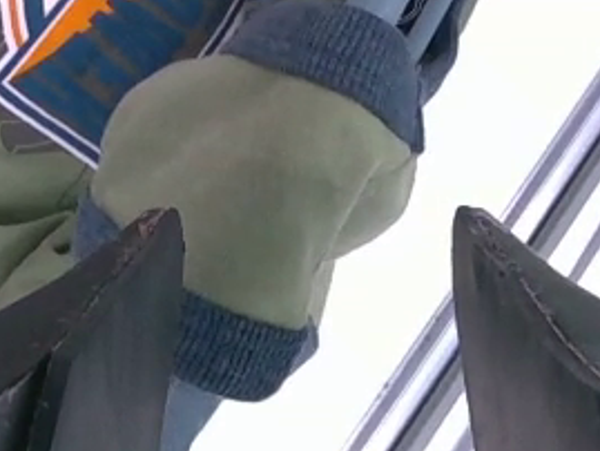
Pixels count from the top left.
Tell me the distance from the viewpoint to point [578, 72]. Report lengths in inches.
15.6 in.
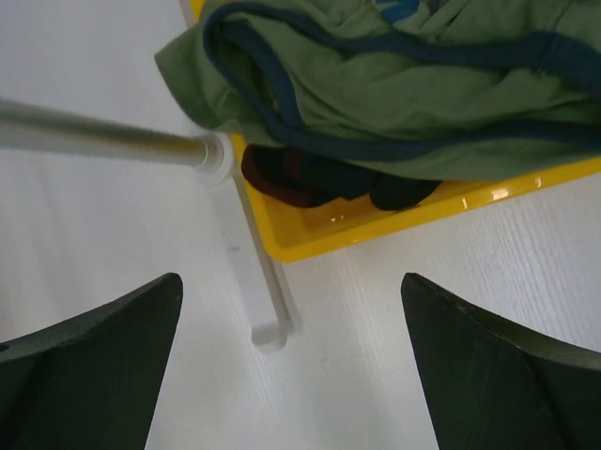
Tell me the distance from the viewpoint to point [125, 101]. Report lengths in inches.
14.9 in.
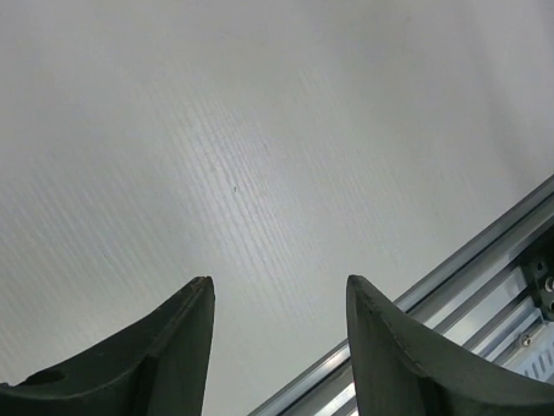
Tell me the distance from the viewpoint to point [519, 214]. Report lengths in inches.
15.8 in.
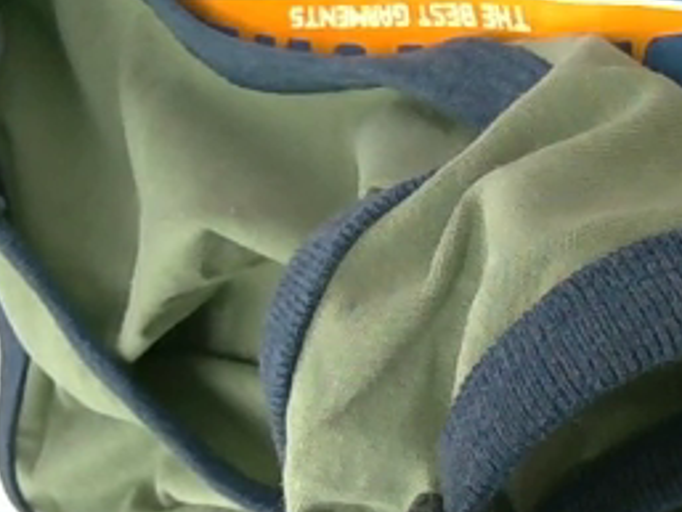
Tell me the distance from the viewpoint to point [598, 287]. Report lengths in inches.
4.8 in.
